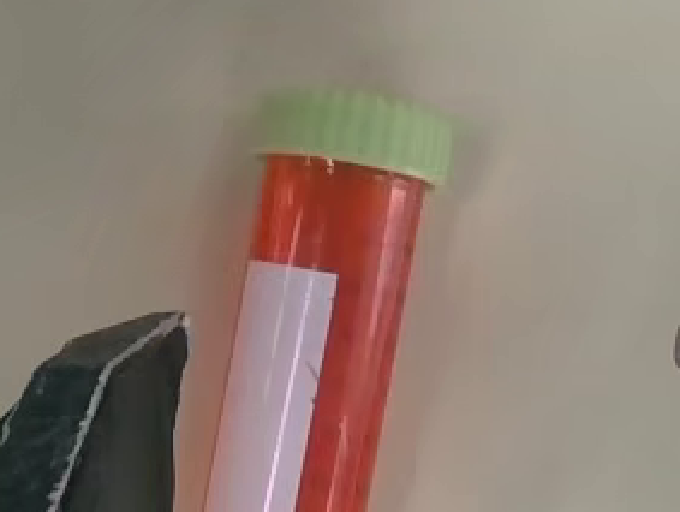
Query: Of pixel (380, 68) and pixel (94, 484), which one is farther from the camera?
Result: pixel (380, 68)
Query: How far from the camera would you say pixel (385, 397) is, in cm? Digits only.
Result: 16.9
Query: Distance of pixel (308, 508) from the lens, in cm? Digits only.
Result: 15.9
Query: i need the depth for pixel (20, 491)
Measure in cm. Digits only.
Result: 6.6
